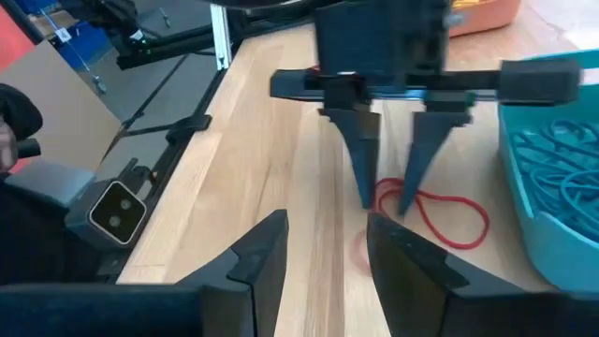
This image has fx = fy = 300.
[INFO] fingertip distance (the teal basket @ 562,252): 0.115 metres
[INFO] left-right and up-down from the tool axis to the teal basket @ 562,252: right: 0.110 metres / down: 0.027 metres
